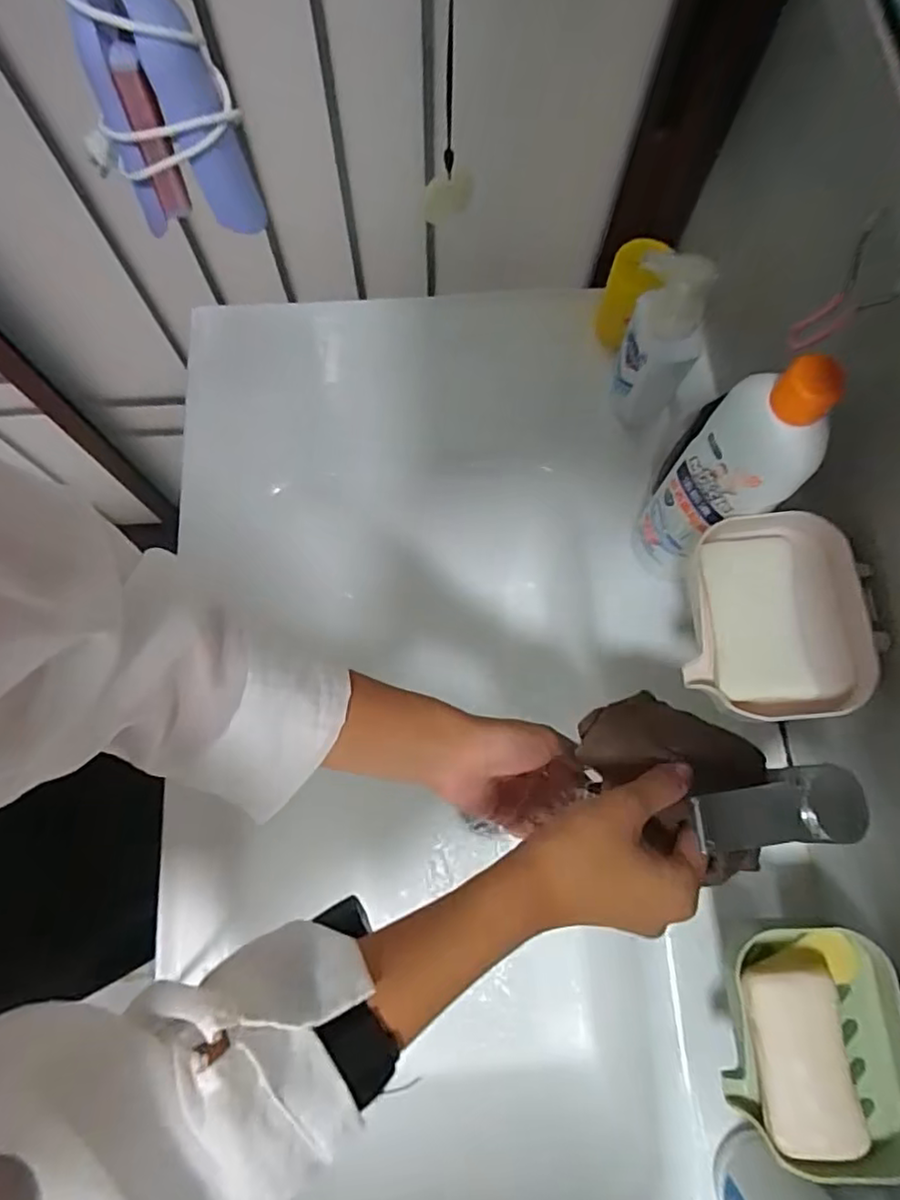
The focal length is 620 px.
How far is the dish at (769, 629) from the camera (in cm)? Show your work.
Edge pixels: (781, 511), (781, 721)
Real size ≈ 13.6 cm
Apparent size = 721 - 511 = 210 px
Distance = focal length · real size / apparent size = 620 · 13.6 / 210 = 40.2 cm
